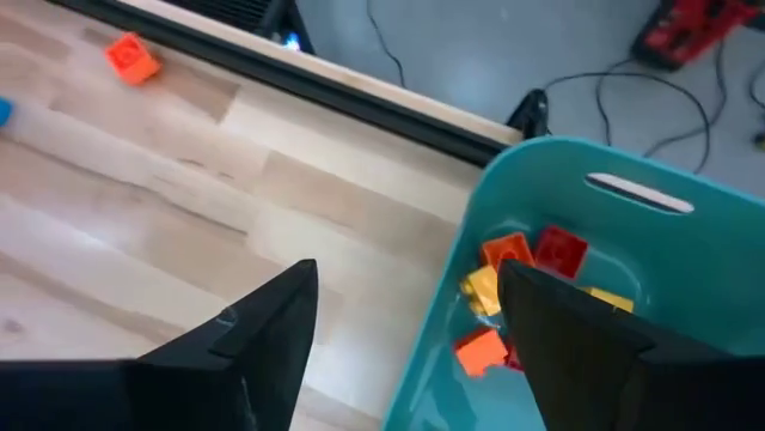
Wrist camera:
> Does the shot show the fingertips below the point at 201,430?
no
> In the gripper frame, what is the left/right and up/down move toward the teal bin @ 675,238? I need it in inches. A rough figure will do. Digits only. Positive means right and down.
(+7, +2)
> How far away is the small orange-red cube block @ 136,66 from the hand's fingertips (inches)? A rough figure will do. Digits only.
14
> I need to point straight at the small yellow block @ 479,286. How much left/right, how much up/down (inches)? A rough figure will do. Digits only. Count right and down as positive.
(+2, +4)
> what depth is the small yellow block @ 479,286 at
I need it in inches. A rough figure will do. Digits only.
11
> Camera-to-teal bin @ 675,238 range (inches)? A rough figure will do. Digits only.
10
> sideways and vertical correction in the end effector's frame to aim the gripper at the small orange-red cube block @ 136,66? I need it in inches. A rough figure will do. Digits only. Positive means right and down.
(-9, -2)
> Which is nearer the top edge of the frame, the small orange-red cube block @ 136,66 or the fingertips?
the small orange-red cube block @ 136,66
